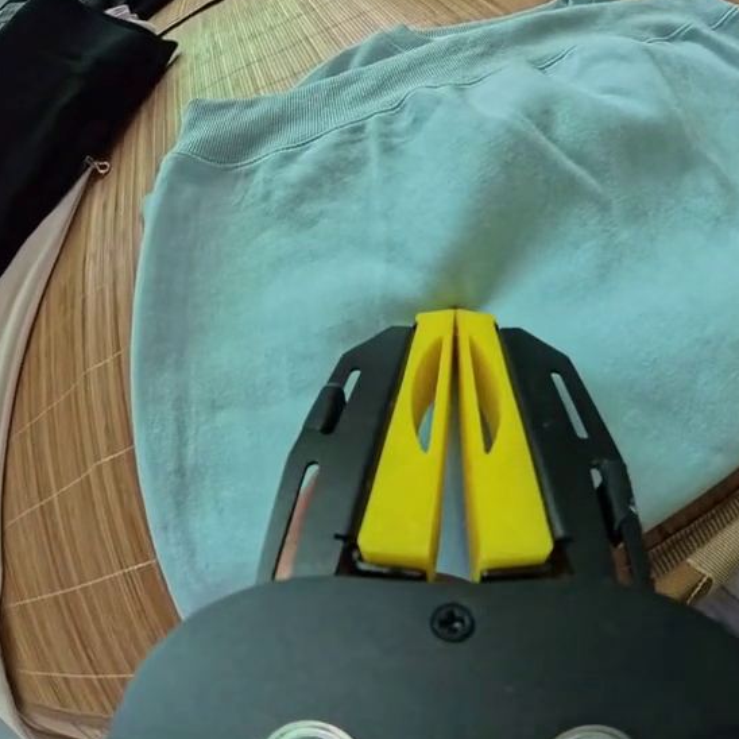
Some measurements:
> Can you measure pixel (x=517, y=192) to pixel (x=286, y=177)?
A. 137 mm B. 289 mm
A. 137 mm
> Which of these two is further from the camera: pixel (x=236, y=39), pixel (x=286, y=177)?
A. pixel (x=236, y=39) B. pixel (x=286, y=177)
A. pixel (x=236, y=39)
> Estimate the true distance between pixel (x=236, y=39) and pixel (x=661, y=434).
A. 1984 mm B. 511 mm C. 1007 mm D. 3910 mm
B. 511 mm
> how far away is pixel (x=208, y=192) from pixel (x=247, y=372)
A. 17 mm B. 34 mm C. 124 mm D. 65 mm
C. 124 mm
